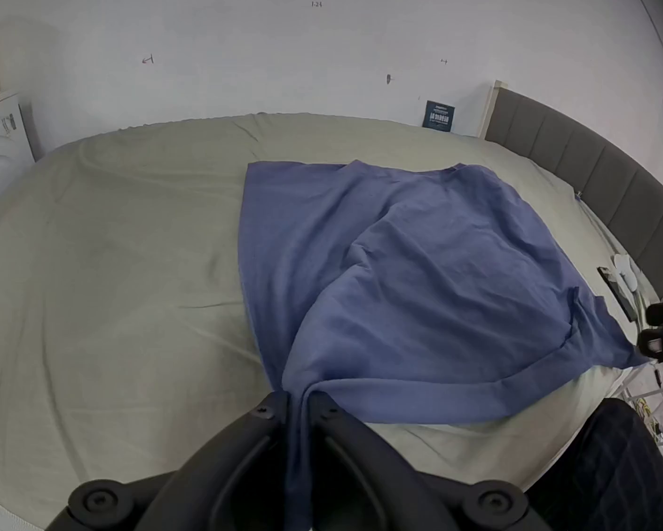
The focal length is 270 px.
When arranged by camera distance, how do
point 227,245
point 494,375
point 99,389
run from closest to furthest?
point 99,389, point 494,375, point 227,245

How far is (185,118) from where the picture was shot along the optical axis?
2.811ft

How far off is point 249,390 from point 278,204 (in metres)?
0.255

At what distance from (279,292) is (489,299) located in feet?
0.804

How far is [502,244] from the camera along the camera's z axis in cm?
39.7

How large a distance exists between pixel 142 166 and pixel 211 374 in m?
0.496

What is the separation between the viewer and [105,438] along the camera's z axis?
0.406ft

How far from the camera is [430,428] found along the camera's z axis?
0.183m

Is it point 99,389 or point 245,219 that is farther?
point 245,219

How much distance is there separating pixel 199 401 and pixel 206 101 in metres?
1.079

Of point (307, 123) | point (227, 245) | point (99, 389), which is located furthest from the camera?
point (307, 123)

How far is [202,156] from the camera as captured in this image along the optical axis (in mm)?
494

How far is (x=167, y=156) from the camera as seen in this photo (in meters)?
0.489

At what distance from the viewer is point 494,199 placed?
461 millimetres

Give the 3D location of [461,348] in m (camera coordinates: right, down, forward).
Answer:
(0.126, 0.077, 0.232)

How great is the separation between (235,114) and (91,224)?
0.825m

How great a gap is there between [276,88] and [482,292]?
1.022 meters

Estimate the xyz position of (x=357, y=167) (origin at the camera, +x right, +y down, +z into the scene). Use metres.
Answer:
(0.050, -0.182, 0.477)

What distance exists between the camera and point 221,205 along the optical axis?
357mm

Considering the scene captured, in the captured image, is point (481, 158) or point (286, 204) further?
point (481, 158)

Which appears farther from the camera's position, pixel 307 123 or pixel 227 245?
pixel 307 123

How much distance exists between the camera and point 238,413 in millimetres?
170

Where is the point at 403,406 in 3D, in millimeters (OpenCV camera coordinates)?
(51, 94, 162)
